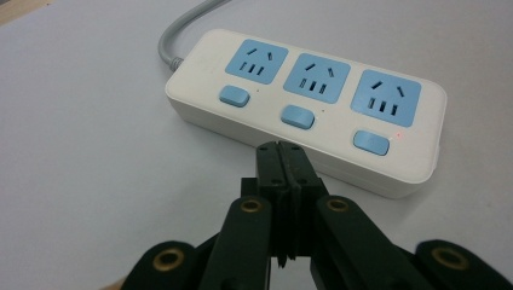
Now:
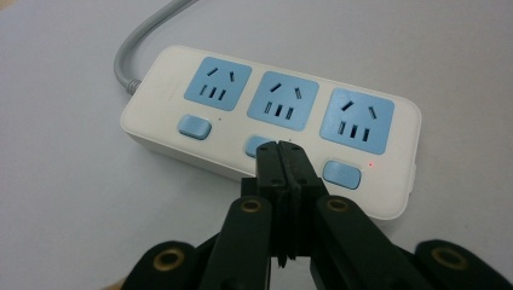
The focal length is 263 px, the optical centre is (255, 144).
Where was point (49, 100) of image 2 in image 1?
[94, 75]
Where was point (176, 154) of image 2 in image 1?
[213, 121]
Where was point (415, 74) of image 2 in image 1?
[438, 68]
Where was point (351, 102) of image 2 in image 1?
[380, 81]
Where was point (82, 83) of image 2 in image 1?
[126, 62]
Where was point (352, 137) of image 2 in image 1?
[381, 111]
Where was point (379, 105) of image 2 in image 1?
[406, 86]
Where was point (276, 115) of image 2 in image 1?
[310, 89]
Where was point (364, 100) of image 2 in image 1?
[393, 81]
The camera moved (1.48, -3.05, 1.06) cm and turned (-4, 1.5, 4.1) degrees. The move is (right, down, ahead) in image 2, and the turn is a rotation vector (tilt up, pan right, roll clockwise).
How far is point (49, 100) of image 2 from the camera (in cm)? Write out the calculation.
Match in image 1: (94, 75)
Lens distortion: small
Without the rotation = (94, 75) rotated by (4, -1.5, -4.1) degrees = (76, 66)
Disparity in y = 66 - 100 = -34 px
Pixels from centre = 66 - 144 = -78 px
Depth = (focal length * move down - pixels from centre * move ahead) / disparity = (263 * (-3.05) - (-78) * 1.06) / (-34) = (-802.15 - (-82.68)) / (-34) = -719.47 / (-34) = 21.2 cm
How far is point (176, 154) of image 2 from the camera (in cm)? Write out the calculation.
Match in image 1: (213, 121)
Lens distortion: small
Without the rotation = (213, 121) rotated by (4, -1.5, -4.1) degrees = (203, 106)
Disparity in y = 106 - 154 = -48 px
Pixels from centre = 106 - 144 = -38 px
Depth = (focal length * move down - pixels from centre * move ahead) / disparity = (263 * (-3.05) - (-38) * 1.06) / (-48) = (-802.15 - (-40.28)) / (-48) = -761.87 / (-48) = 15.9 cm
